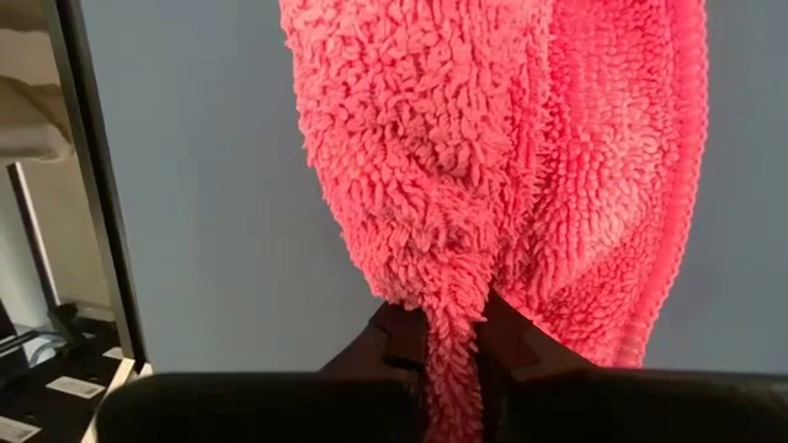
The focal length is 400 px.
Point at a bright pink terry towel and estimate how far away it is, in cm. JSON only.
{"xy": [501, 122], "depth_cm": 8.8}
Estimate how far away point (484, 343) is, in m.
0.074
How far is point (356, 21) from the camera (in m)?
0.084
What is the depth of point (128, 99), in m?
0.132
